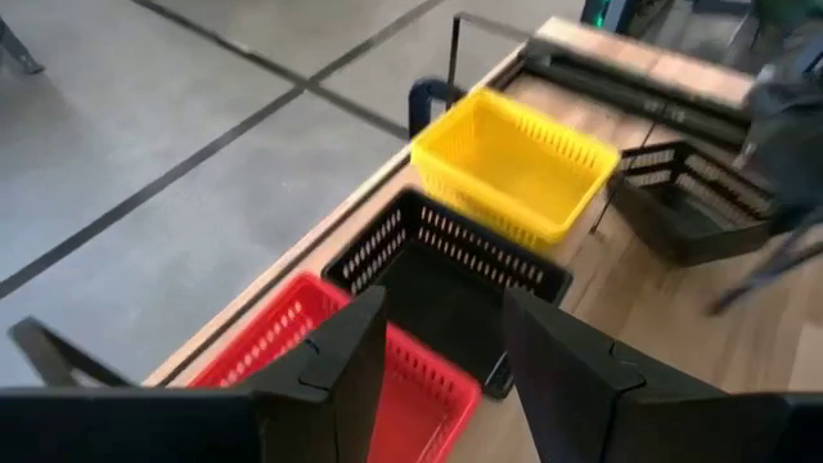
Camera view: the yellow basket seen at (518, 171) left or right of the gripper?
right
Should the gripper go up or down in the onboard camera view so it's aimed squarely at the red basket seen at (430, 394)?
down
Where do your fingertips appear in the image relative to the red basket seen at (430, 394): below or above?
above
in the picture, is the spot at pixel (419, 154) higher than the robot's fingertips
yes
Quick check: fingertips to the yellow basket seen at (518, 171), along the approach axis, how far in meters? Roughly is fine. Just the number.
0.35
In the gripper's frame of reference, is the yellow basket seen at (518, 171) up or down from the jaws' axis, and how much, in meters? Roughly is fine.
down by 0.03
